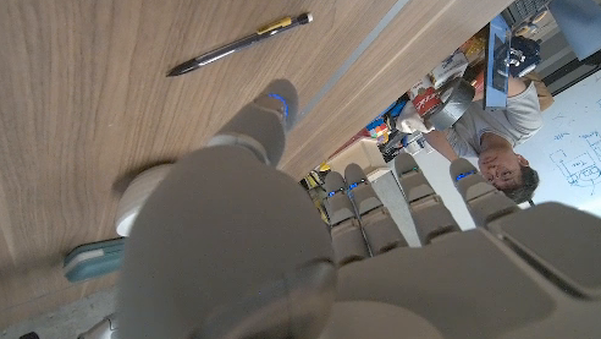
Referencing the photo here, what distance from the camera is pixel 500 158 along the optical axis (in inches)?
45.32

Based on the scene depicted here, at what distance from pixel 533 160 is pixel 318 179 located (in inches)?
57.54

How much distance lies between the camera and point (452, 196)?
2115 mm

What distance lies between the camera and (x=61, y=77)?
228mm

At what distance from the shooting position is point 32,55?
206 mm

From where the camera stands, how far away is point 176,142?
37.7 cm

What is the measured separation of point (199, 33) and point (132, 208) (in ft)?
0.728

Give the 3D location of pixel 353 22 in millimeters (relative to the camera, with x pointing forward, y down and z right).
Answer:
(315, -156, 63)

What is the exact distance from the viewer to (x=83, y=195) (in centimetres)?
39.1

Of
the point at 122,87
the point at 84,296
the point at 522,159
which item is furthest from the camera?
the point at 522,159

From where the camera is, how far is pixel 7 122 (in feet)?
0.801

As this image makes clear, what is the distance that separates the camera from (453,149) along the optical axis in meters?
1.224

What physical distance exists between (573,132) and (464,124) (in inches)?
29.22

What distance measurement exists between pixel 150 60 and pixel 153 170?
0.181 m

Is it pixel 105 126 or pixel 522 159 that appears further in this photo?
pixel 522 159

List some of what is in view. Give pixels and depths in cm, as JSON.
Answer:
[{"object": "pen", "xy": [237, 45], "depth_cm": 26.7}]

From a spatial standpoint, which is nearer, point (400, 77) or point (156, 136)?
point (156, 136)

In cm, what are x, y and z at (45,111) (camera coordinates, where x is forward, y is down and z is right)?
(24.9, -4.4, -21.4)
